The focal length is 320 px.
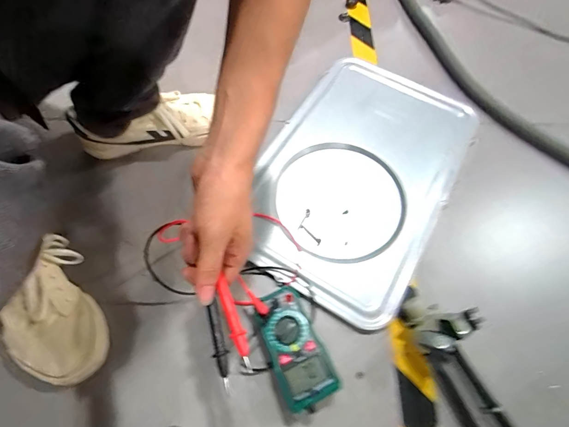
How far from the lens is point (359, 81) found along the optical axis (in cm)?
61.5

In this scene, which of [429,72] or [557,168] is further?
[429,72]

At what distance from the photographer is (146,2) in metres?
0.304

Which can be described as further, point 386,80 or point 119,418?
point 386,80

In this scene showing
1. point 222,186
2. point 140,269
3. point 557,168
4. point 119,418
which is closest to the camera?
point 222,186

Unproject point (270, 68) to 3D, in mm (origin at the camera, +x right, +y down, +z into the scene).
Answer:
(-12, -117, 259)

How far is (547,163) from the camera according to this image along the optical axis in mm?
537

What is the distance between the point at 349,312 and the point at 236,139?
0.951 feet

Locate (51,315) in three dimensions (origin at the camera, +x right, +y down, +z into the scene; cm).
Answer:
(-28.3, 12.4, 39.7)

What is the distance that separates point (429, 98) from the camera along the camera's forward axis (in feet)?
1.943

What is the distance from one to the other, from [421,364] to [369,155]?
1.053 ft

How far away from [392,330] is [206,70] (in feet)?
1.945

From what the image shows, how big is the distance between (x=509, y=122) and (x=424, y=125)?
0.141 meters

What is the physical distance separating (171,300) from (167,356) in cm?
7.1

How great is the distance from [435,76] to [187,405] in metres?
0.708

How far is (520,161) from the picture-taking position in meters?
0.563

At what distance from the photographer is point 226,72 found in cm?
27.2

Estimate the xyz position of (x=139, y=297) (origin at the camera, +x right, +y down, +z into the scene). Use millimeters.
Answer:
(-206, 120, 463)

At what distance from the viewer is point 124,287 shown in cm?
46.6

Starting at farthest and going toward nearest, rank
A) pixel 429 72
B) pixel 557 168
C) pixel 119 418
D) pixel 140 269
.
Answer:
pixel 429 72 > pixel 557 168 > pixel 140 269 > pixel 119 418

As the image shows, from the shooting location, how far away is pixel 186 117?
0.522 meters

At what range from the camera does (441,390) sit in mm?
405

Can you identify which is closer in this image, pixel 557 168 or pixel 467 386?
pixel 467 386
